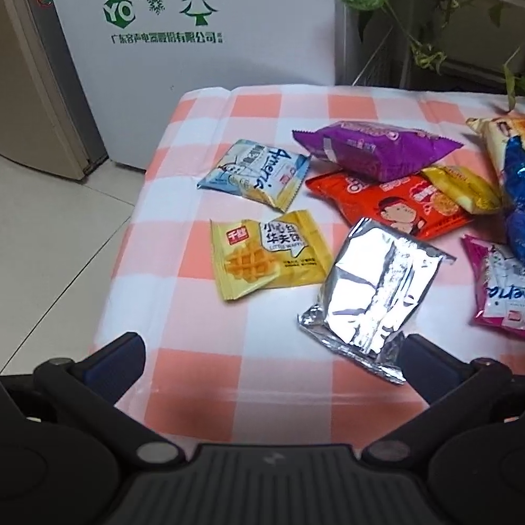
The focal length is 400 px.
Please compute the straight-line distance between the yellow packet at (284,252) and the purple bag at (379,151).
9.5 centimeters
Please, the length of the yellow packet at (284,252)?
8.3 centimeters
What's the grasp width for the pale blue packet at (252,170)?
7.2 centimeters
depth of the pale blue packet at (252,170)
32.1 centimeters
